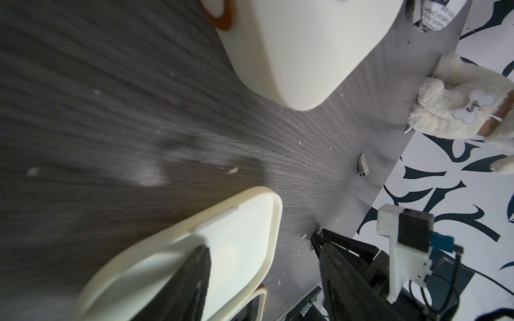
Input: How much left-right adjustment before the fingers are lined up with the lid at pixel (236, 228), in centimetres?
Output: left: 1.6 centimetres
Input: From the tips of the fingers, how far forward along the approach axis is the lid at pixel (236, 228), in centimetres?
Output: 1.9 centimetres
